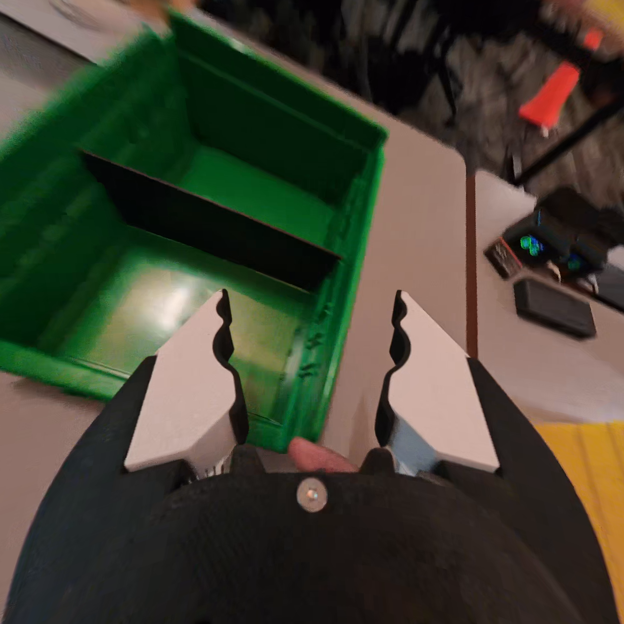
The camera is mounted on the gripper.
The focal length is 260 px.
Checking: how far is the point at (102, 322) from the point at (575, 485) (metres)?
0.478 metres

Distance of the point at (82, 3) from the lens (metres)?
0.307 metres

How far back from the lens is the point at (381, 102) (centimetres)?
161.5 centimetres

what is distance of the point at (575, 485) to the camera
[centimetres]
26.9 centimetres

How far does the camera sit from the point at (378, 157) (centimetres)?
24.2 centimetres

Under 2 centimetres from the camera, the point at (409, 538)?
no

